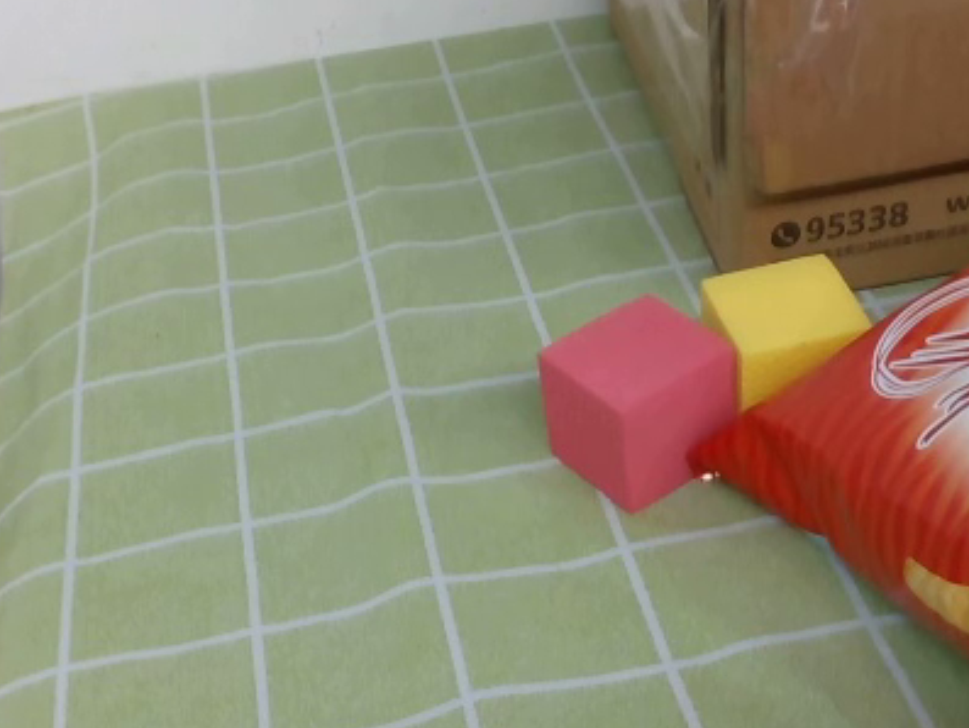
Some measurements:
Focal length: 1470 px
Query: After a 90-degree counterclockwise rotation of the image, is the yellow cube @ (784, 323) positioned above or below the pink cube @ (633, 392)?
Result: above
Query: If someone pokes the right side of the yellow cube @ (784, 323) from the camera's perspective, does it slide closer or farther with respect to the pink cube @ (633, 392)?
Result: closer
